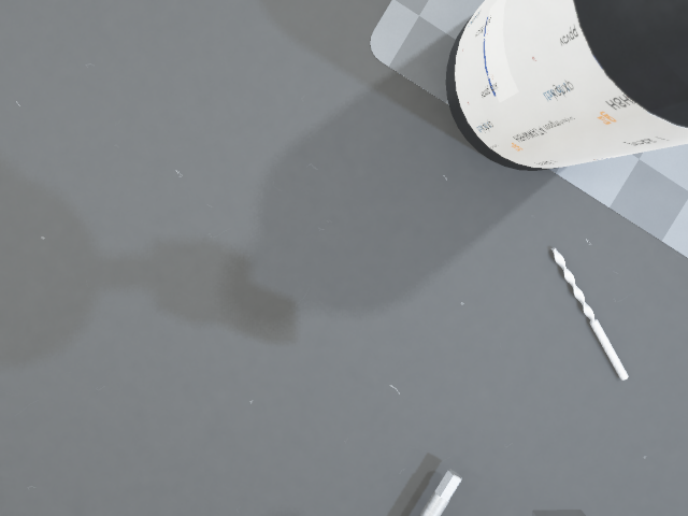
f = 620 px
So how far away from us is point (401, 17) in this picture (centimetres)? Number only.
23.6
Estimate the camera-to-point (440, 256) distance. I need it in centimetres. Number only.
24.3
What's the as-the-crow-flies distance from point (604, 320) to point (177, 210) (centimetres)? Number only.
17.4
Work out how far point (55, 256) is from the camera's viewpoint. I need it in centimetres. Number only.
23.4
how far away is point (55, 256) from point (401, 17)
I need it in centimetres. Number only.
15.9
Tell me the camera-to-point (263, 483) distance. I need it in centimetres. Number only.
24.5
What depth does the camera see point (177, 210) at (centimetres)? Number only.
23.6
